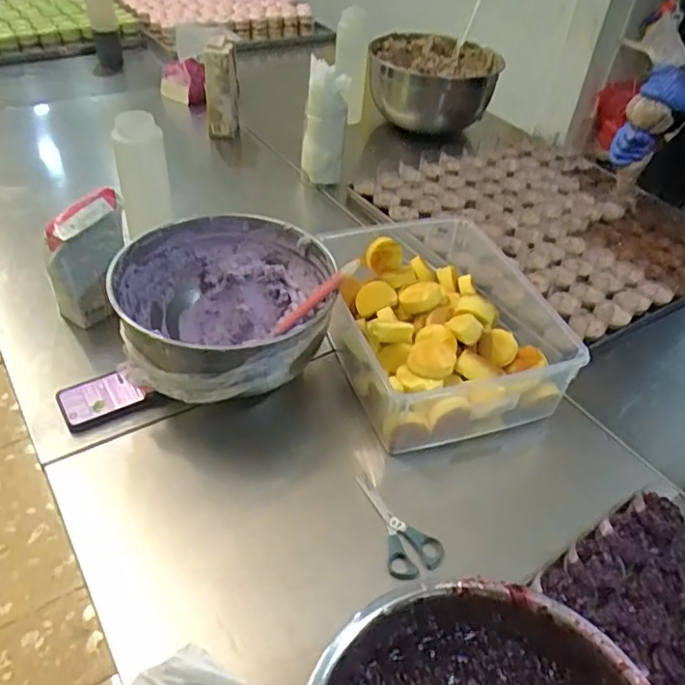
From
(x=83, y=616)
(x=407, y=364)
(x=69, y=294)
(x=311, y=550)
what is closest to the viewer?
(x=311, y=550)

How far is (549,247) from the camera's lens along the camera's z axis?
1.12 m

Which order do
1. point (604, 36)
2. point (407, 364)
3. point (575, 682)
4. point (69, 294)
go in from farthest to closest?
point (604, 36) → point (69, 294) → point (407, 364) → point (575, 682)

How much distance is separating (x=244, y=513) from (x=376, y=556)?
177mm

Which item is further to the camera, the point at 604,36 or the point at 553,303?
the point at 604,36

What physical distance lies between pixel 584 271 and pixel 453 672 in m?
0.77

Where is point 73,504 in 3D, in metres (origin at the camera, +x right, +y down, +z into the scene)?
(-0.317, 0.191, 0.719)

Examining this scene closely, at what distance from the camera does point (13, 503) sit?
1534mm

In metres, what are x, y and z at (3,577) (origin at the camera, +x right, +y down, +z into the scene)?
(-0.770, 0.533, 1.384)

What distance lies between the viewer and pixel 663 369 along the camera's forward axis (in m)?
0.98

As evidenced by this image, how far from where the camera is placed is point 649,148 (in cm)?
117.9

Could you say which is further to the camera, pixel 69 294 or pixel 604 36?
pixel 604 36

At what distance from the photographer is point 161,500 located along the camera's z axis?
2.414ft

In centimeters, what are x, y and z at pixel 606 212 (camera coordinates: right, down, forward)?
(53.0, -26.1, 122.6)

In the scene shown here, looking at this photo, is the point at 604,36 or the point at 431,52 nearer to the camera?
the point at 431,52

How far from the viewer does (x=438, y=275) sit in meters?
0.99

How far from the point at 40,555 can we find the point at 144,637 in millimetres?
990

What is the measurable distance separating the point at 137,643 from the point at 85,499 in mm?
193

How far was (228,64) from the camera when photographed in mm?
1329

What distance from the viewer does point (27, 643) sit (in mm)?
1284

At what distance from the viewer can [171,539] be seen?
695 mm

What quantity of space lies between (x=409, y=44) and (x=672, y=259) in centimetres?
83.4

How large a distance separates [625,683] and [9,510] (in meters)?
1.51
